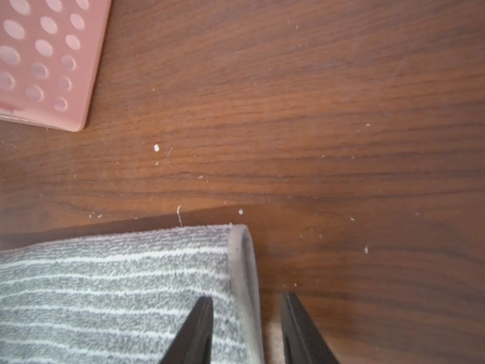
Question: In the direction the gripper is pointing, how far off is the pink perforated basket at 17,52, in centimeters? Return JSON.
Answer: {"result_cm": 9.0}

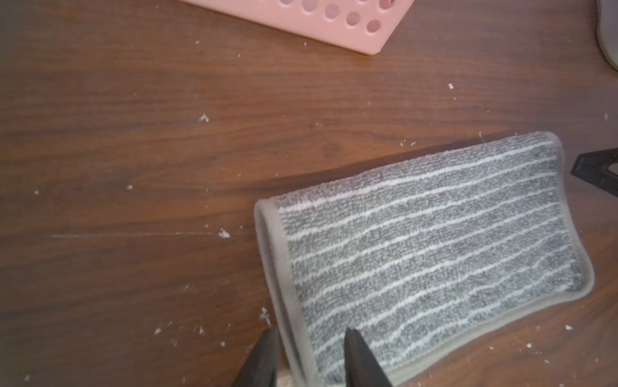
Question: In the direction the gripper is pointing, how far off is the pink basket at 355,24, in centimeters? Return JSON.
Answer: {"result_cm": 12.0}

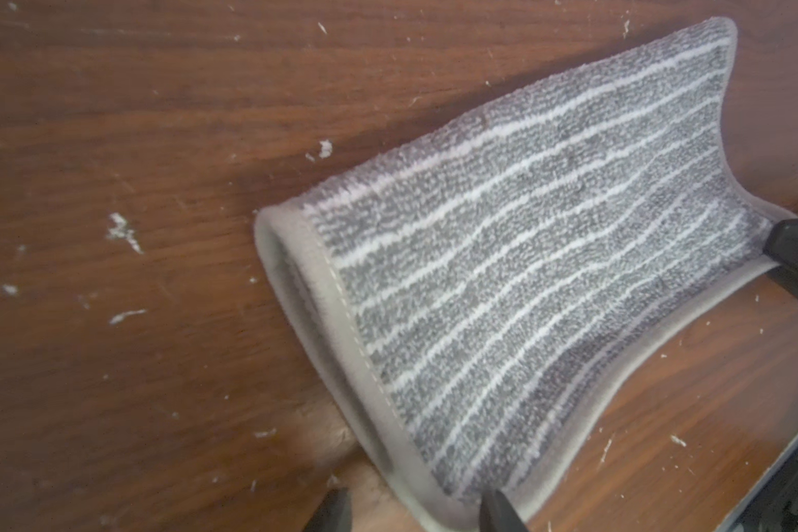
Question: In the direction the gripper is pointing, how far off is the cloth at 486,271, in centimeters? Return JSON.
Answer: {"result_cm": 4.8}

